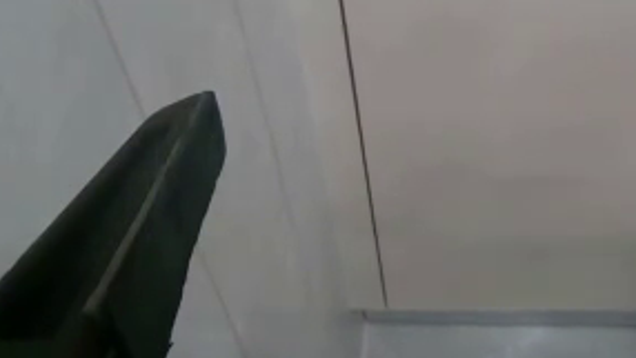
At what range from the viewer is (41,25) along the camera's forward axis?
206mm

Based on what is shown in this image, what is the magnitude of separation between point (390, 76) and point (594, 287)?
0.329m

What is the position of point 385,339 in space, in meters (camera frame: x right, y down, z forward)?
(0.071, 0.162, 0.741)

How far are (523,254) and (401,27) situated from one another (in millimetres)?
277

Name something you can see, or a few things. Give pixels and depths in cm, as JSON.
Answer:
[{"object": "closed cabinet door", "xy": [623, 3], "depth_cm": 44.9}]

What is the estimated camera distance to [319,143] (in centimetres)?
57.2

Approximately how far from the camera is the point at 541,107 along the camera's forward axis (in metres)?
0.522

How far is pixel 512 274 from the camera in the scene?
2.226 feet

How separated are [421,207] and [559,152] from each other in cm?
12.8

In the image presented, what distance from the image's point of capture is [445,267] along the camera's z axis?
0.675m

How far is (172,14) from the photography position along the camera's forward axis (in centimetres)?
29.2

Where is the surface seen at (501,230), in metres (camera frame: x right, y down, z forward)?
(0.164, 0.046, 0.631)

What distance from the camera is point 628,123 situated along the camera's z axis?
0.521 metres

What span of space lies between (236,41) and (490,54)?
0.199 meters

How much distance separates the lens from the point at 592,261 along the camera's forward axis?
65.1 cm
